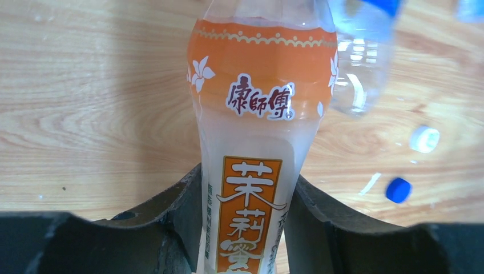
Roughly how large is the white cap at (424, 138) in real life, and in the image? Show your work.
Real size ≈ 3.1 cm
Edge pixels: (420, 152), (429, 126)
Apparent size = √((429 - 420)² + (152 - 126)²) = 28 px
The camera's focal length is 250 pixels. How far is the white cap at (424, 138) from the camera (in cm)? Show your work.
Distance = focal length × real size / apparent size = 250 × 3.1 / 28 = 27.7 cm
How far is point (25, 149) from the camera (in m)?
0.146
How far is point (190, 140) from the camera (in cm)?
18.3
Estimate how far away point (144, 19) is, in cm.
14.7
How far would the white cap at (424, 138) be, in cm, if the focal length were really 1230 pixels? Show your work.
Distance = focal length × real size / apparent size = 1230 × 3.1 / 28 = 136.2 cm
